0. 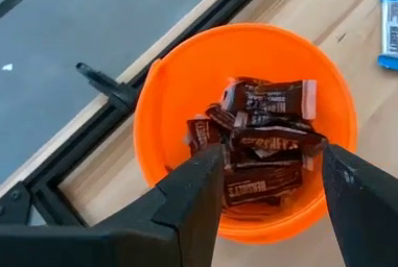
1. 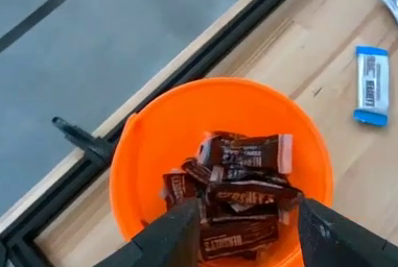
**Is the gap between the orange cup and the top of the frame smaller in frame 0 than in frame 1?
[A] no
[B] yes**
[B]

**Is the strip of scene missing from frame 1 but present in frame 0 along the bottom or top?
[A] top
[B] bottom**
[B]

